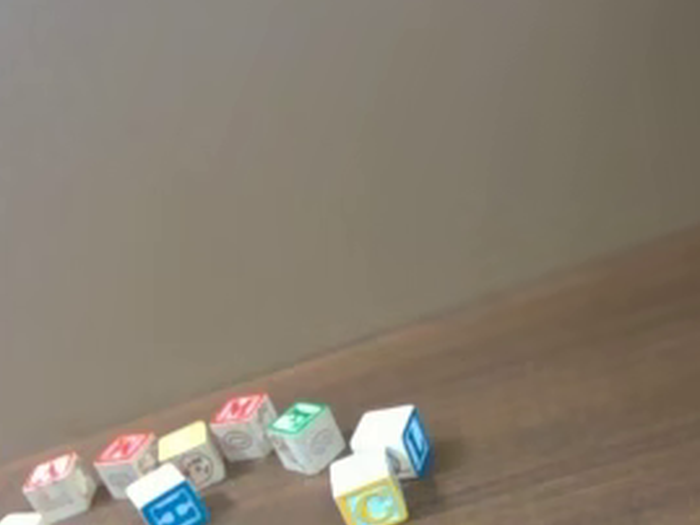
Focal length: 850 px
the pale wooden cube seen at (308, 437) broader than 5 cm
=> No.
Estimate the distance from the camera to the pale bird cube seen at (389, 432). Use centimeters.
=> About 45.2 cm.
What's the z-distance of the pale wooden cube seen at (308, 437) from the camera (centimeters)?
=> About 49.1 cm.
